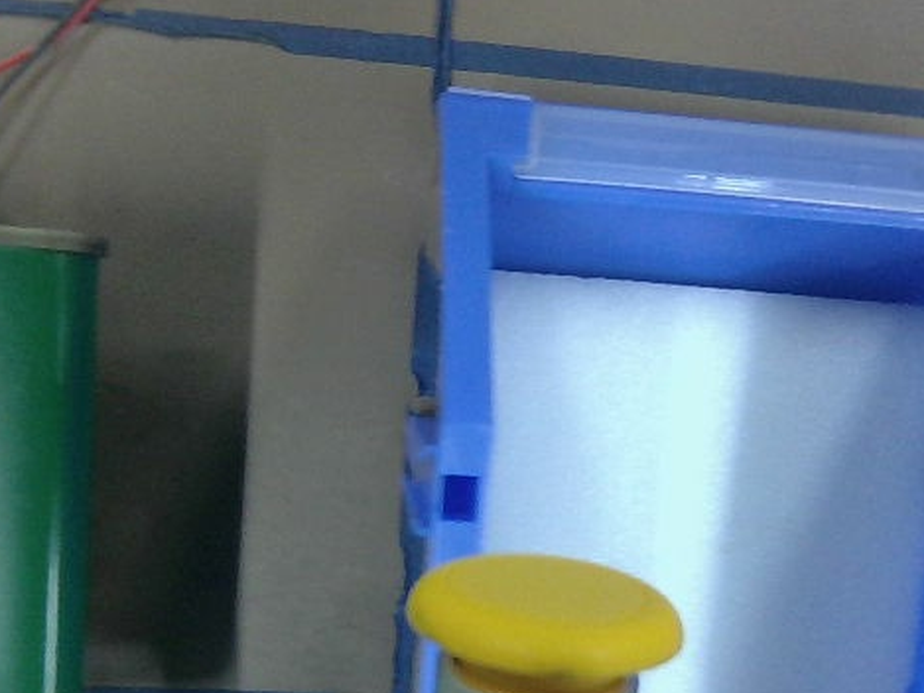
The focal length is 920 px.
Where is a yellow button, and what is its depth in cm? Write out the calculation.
Pixel: (562, 625)
Opposite edges: (411, 600), (681, 645)
Size in pixels = √((681 - 411)² + (645 - 600)²) = 274 px
Real size ≈ 4.1 cm
Distance = focal length × real size / size in pixels = 920 × 4.1 / 274 = 13.8 cm
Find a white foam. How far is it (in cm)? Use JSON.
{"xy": [733, 447], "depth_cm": 31.8}
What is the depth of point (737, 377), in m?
0.315
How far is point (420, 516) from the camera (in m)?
0.228
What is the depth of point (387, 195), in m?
0.325
